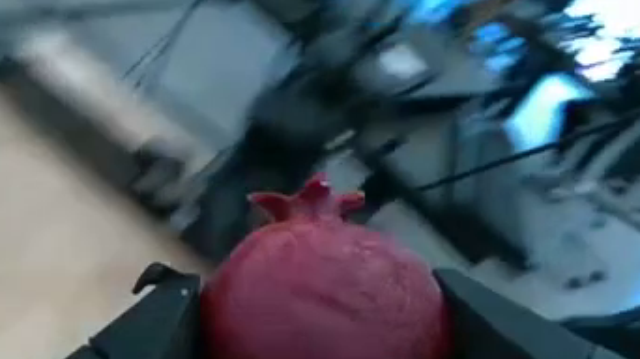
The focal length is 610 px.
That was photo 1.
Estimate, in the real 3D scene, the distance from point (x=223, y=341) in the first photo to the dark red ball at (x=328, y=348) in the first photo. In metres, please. 0.016 m
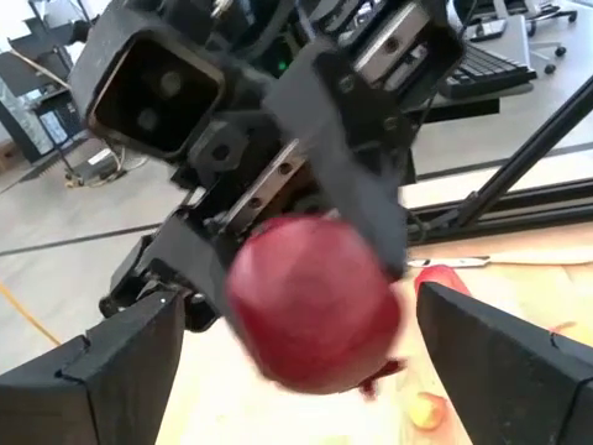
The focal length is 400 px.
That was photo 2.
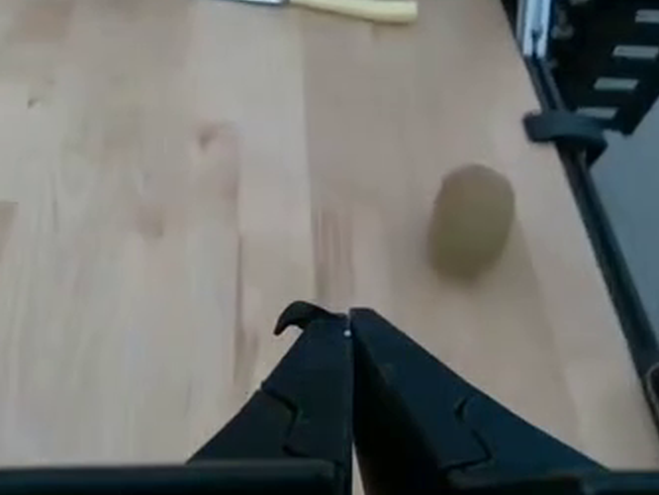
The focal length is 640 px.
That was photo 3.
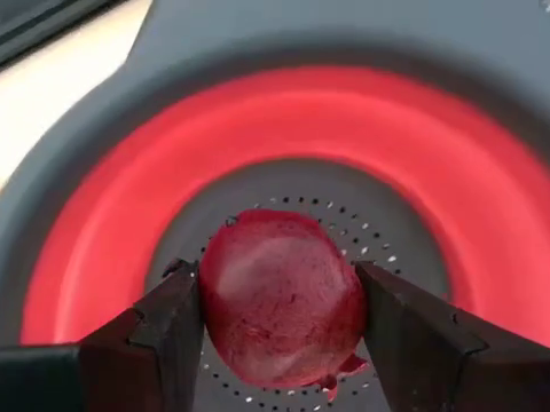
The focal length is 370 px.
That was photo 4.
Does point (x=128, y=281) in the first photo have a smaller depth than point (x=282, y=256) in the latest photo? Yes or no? no
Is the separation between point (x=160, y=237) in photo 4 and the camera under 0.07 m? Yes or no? no
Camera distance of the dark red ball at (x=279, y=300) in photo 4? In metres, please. 0.083 m
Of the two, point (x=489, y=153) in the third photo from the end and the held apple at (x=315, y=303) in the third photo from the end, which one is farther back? point (x=489, y=153) in the third photo from the end
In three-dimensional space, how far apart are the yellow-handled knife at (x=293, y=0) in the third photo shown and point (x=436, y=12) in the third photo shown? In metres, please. 0.128 m
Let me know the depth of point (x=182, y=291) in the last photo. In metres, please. 0.082 m
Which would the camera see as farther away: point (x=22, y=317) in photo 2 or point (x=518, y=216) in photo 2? point (x=22, y=317) in photo 2
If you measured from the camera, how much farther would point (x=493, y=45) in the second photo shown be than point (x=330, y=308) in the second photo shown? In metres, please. 0.944 m
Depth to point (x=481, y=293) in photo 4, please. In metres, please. 0.147 m
